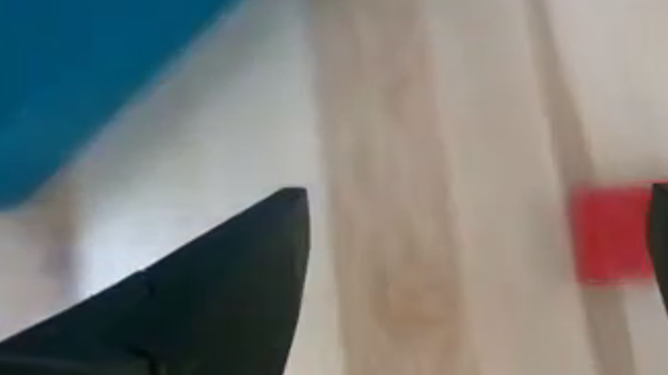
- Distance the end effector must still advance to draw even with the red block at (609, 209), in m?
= 0.137
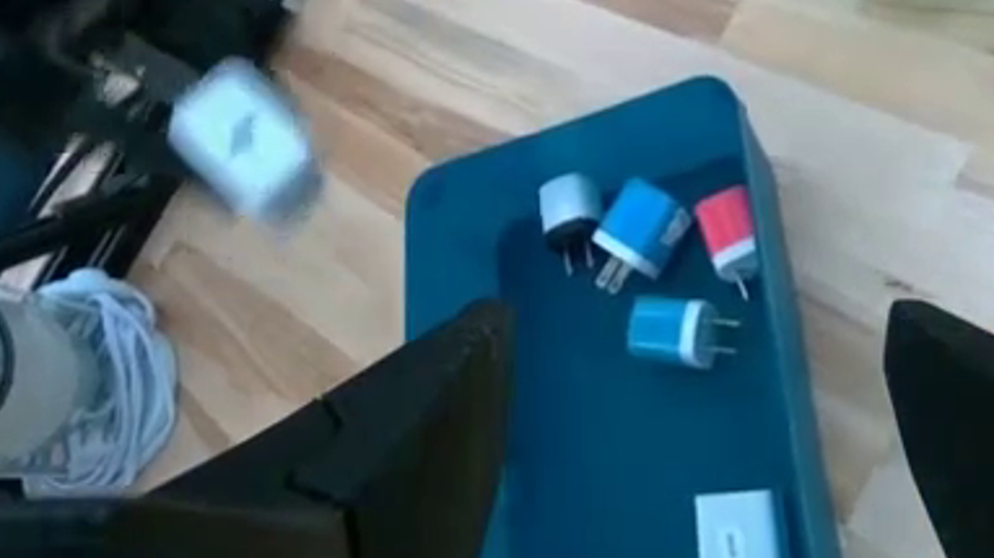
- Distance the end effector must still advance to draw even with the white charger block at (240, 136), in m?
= 0.145
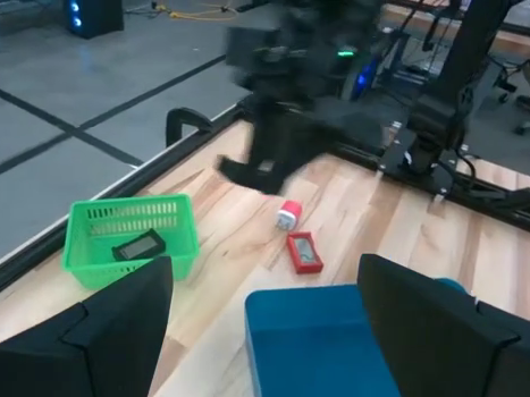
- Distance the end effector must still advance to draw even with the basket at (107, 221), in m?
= 0.366
